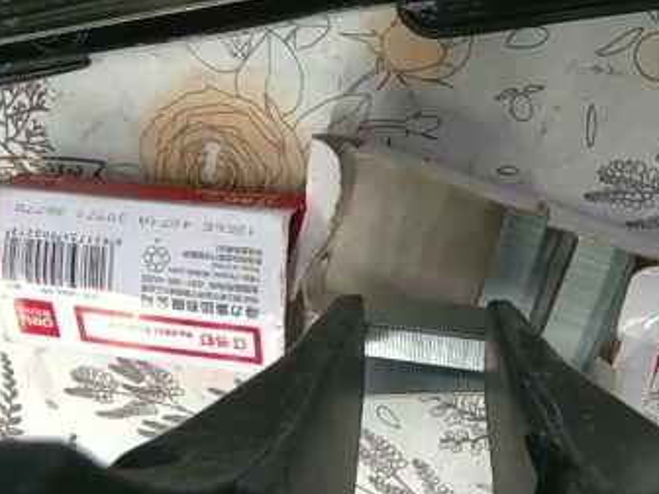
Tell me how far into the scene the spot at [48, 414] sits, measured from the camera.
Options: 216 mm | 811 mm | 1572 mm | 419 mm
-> 216 mm
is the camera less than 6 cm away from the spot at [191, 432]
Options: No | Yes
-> No
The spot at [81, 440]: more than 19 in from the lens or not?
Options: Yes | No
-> No
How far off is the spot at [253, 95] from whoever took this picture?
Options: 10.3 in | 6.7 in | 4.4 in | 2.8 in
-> 6.7 in
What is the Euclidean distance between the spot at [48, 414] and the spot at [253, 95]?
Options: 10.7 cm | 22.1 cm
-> 10.7 cm
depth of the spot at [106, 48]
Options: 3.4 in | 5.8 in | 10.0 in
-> 5.8 in
